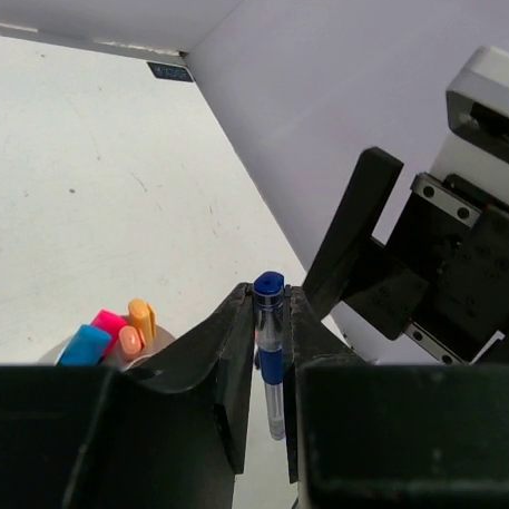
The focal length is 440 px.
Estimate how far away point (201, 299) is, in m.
0.60
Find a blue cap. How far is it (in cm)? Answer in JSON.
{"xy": [89, 342], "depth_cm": 33.0}
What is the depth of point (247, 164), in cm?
89.3
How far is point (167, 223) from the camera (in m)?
0.62
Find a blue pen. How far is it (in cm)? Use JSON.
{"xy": [267, 296], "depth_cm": 13.4}
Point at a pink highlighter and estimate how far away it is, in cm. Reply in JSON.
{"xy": [109, 322], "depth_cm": 35.0}
